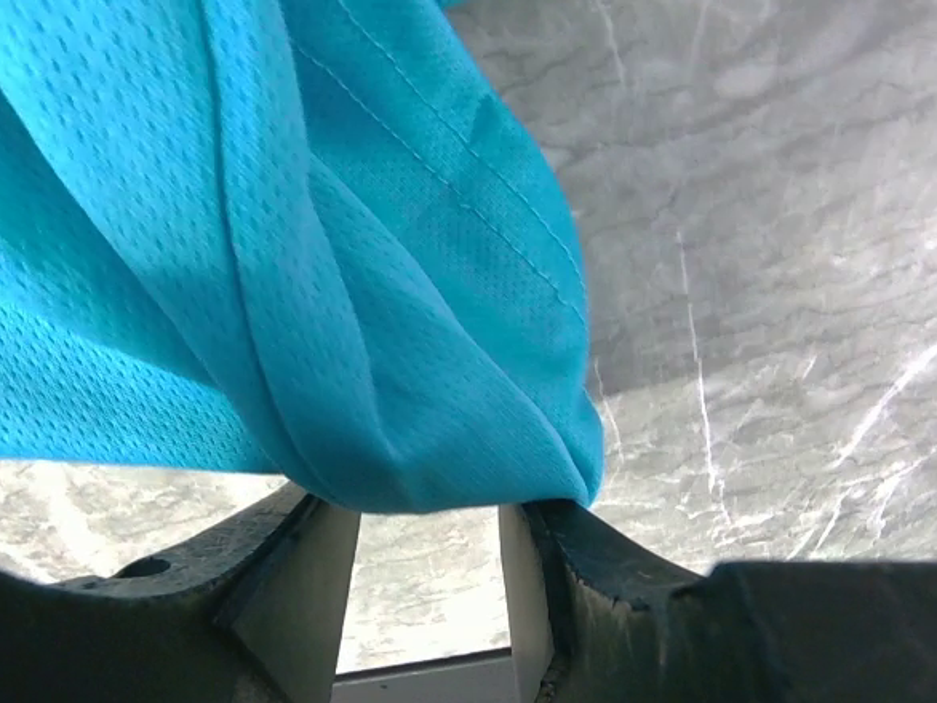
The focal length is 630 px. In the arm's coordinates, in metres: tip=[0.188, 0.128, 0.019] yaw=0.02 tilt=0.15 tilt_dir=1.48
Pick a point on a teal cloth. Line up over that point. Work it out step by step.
Teal cloth: at (243, 235)
Going straight down, the gripper lands at: (429, 421)
Error right in the image ≈ -0.016 m
Error up in the image ≈ 0.080 m
Image right, in the arm's axes = (cos(yaw), sin(yaw)) = (cos(0.02), sin(0.02)) = (1.000, 0.020)
Image up, in the arm's axes = (-sin(yaw), cos(yaw)) = (-0.020, 1.000)
Move = error right × image right + error up × image up = -0.016 × (1.000, 0.020) + 0.080 × (-0.020, 1.000) = (-0.018, 0.080) m
Target = tip + move = (0.188, 0.128) + (-0.018, 0.080) = (0.170, 0.208) m
Distance to move = √((-0.018)² + 0.080²) = 0.082 m
Lined up already (within 0.02 m)? 0.082 ≥ 0.02, so no
